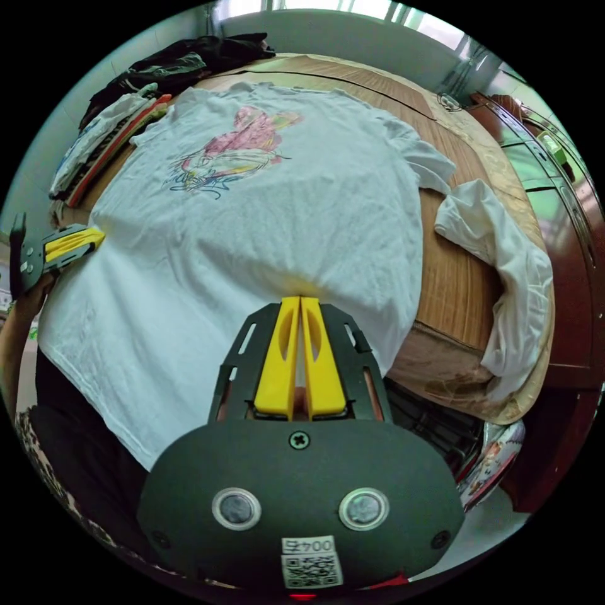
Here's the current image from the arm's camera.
The estimated depth of pixel x=295, y=269 from the camera is 17 centimetres.
In this image, the depth of pixel x=338, y=199 is roughly 19 centimetres.
The camera sees pixel x=343, y=207 at a depth of 19 centimetres.
Relative to the camera, pixel x=364, y=289 is deeper than pixel x=260, y=334 by 8 centimetres.
Measured from the camera, pixel x=383, y=260 is 18 centimetres away.
